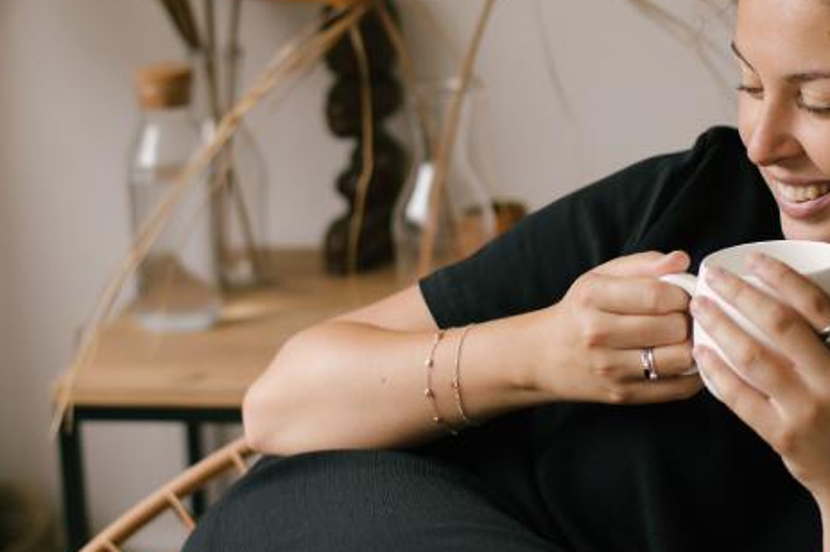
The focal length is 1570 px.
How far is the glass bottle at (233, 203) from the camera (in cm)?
212.9
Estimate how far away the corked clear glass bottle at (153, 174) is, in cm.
199.6
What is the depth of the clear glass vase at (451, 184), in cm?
196.4
